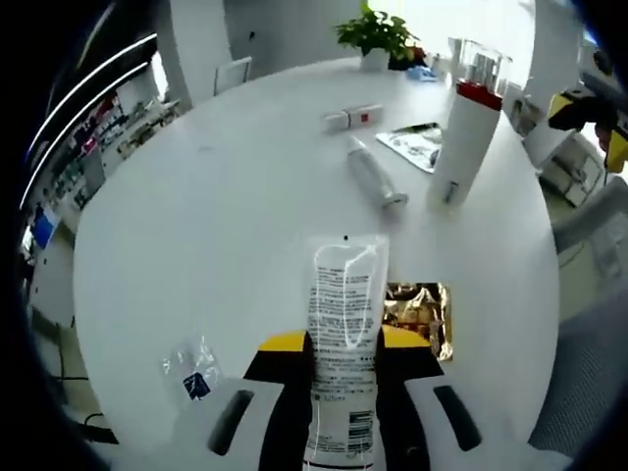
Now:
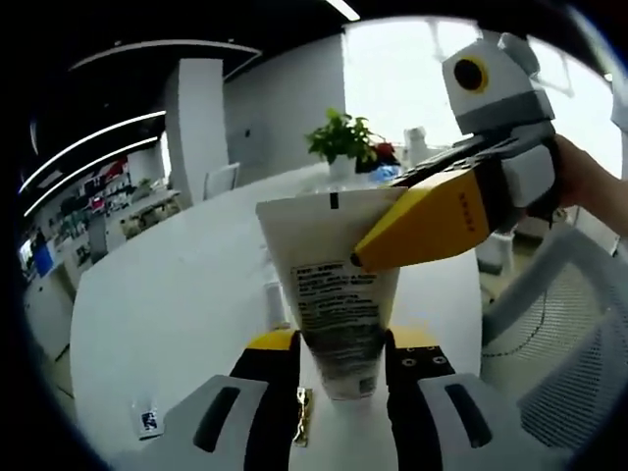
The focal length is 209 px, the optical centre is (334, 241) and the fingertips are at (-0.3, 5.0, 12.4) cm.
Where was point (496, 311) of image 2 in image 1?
[568, 225]
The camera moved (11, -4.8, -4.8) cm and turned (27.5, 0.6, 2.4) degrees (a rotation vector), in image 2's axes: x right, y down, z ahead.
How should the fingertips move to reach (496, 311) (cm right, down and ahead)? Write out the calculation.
Same point in image 1: (568, 225)
Lens distortion: too large to triangulate
Estimated depth ≈ 19.8 cm
Right of the camera ≈ 20.8 cm
Down from the camera ≈ 9.0 cm
From the fingertips = (right, down, depth) - fingertips = (20.8, 9.0, 19.8) - (-0.3, 5.0, 12.4) = (21.1, 4.0, 7.4) cm
Is that point where the fingertips would close? no
